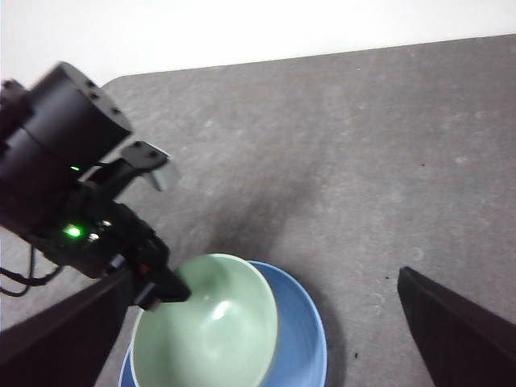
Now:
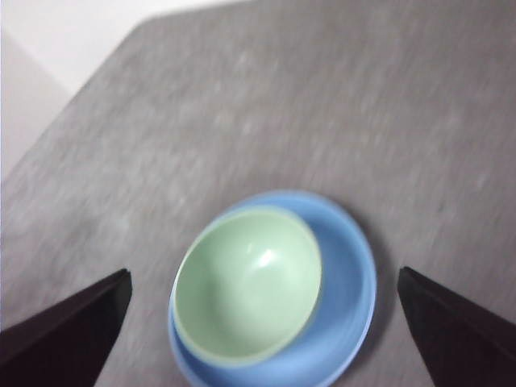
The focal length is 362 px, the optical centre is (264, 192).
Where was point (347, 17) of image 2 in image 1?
[305, 92]
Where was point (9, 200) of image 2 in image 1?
out of view
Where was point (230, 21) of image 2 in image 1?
[199, 87]
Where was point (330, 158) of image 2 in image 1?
[286, 225]
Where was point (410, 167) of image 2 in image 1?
[359, 237]
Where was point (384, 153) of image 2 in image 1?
[336, 223]
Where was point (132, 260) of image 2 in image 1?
hidden
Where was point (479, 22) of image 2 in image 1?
[419, 106]
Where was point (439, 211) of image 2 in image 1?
[384, 282]
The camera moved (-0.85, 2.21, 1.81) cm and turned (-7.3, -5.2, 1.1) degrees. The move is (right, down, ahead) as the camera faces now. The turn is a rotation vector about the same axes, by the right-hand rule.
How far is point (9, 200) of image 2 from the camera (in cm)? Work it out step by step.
Match in image 1: out of view, so can't triangulate
Depth by eye: about 65.7 cm
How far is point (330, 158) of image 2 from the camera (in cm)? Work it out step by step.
Match in image 1: (286, 225)
Lens distortion: small
Without the rotation = (286, 225) rotated by (7.3, 5.2, -1.1) degrees = (319, 178)
Parallax in y = 178 - 158 = 20 px
Pixels from centre = 178 - 192 = -14 px
Depth = (focal length * move down - pixels from centre * move ahead) / parallax = (362 * 2.21 - (-14) * 1.81) / 20 = (800.02 - (-25.34)) / 20 = 825.36 / 20 = 41.3 cm
